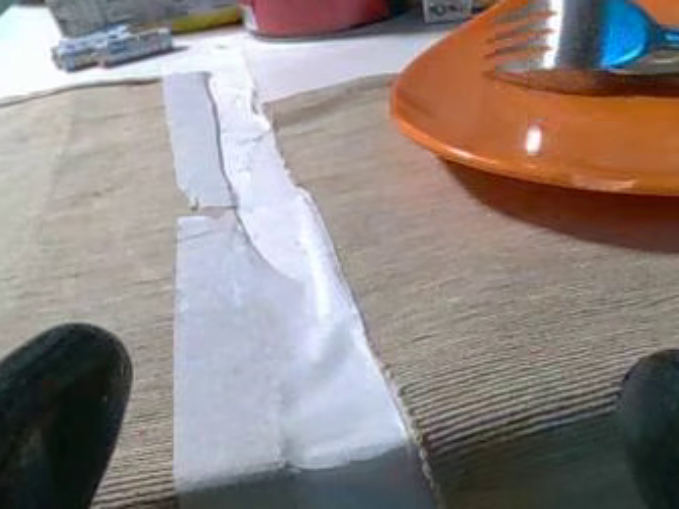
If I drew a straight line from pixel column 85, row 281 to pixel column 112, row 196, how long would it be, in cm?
6 centimeters
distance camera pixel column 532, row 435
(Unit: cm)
15 centimeters
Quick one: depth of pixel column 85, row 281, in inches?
9 inches
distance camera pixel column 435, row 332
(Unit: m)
0.17 meters
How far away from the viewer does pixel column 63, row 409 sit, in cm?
8 centimeters
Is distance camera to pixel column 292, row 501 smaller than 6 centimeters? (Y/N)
N
